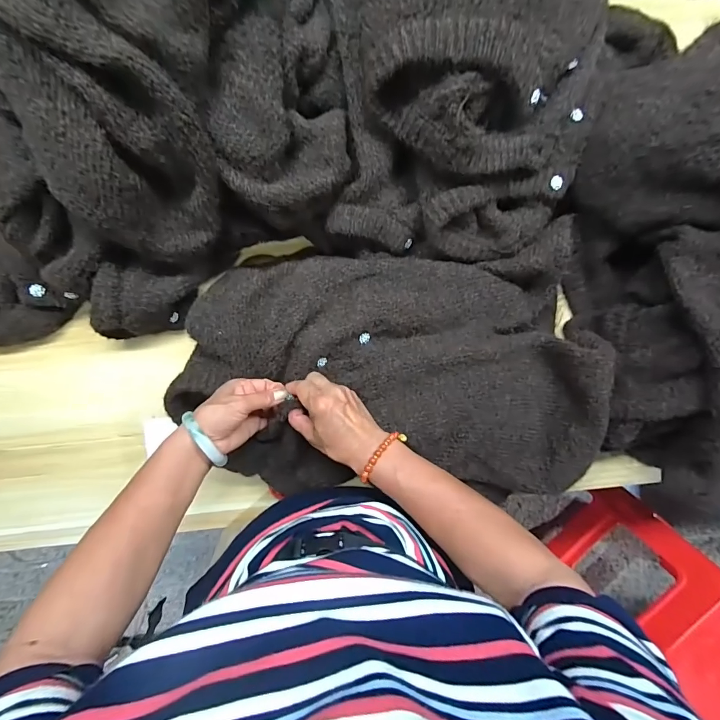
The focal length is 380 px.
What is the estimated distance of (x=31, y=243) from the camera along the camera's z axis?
413 mm

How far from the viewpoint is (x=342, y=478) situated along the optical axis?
18.99 inches

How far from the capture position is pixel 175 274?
18.34 inches

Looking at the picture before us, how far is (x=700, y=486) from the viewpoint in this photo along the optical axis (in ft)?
1.68

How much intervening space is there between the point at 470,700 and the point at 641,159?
0.51m

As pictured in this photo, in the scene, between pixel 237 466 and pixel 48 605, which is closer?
pixel 48 605

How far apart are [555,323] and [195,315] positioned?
1.628ft

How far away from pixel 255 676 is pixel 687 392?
1.683 feet

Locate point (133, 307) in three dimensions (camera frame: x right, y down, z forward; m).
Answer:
(-0.275, -0.064, 0.461)

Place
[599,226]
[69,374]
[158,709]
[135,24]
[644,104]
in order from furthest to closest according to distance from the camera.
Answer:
[69,374]
[599,226]
[644,104]
[135,24]
[158,709]

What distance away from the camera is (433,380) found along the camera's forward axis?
19.43 inches

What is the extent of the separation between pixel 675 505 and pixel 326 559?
1.53m

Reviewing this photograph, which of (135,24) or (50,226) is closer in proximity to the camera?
(135,24)

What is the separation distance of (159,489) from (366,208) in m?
0.38

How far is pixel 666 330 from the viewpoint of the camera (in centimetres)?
44.4

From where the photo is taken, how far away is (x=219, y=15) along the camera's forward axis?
0.34 meters

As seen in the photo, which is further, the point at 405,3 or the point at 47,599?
the point at 405,3

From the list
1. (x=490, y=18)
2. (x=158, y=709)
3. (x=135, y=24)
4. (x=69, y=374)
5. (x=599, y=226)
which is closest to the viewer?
(x=158, y=709)

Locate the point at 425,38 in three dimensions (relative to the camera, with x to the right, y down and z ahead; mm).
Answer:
(60, -291, 344)

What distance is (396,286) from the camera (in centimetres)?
49.6

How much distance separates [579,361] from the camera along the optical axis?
46.0cm

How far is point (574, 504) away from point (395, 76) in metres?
1.42

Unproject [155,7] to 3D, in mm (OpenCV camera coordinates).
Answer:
(-165, -284, 306)
